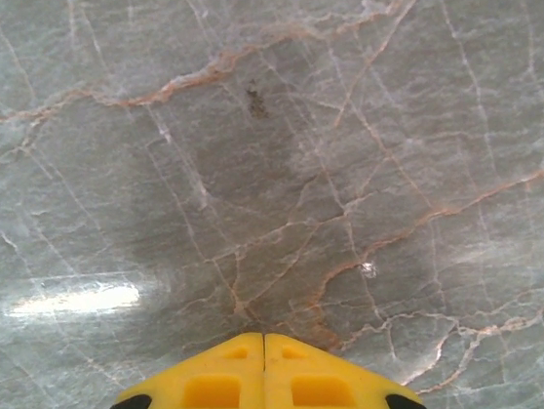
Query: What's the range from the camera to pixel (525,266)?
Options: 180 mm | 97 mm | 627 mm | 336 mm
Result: 97 mm
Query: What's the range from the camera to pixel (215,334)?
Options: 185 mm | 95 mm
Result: 95 mm
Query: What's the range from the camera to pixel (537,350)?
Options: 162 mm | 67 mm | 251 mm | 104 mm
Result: 104 mm
